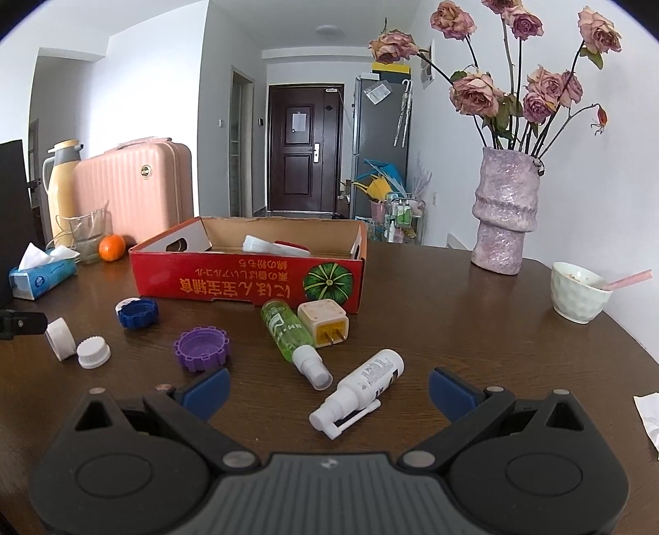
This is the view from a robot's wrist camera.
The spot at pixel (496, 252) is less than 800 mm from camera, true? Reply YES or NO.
YES

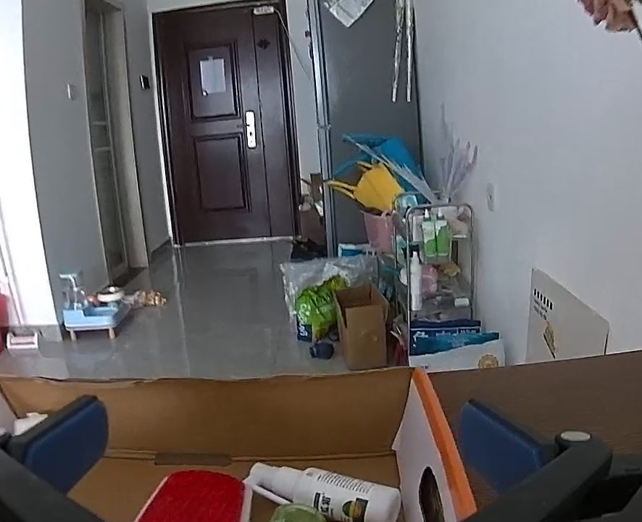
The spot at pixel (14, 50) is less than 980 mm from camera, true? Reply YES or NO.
NO

